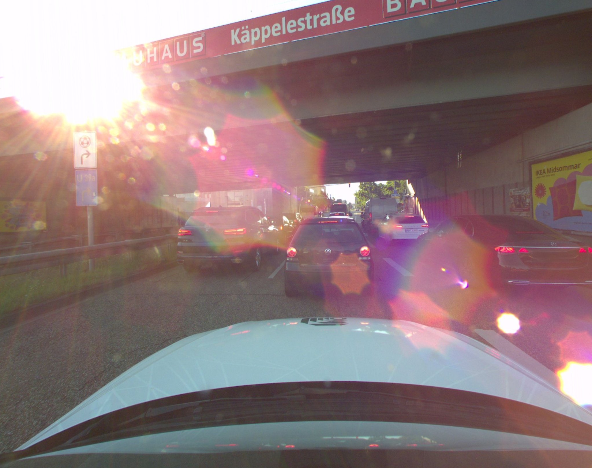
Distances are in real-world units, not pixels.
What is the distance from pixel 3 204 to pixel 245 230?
27457 mm

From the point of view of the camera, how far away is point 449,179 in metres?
19.8

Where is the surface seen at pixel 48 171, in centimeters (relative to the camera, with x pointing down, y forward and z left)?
(-440, 2107, 1733)

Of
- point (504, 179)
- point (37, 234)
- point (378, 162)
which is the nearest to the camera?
point (504, 179)

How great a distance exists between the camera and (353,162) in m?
19.9

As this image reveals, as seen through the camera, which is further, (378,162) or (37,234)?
(37,234)

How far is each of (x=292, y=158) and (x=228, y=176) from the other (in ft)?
32.3

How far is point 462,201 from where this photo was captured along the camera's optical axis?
58.1 feet

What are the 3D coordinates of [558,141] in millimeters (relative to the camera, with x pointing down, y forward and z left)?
(-3206, 8929, -9367)

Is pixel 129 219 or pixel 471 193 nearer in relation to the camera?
pixel 471 193

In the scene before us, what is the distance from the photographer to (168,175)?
24.1 meters

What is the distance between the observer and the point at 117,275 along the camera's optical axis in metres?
6.93

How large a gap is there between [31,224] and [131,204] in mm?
11379

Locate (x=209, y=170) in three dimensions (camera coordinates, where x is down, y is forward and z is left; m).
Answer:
(-4.87, 21.74, 6.55)

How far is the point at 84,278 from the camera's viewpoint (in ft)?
21.7

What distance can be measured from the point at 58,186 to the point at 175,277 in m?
29.4

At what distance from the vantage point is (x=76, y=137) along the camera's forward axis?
7.36 metres

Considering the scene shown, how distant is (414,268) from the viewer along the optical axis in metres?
7.42

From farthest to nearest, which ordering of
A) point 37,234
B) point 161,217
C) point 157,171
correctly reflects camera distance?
point 161,217, point 37,234, point 157,171

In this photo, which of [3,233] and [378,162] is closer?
[378,162]

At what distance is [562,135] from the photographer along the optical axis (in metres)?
8.73

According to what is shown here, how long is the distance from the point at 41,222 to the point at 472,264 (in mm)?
33431

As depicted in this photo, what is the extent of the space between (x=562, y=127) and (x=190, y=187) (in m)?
35.1
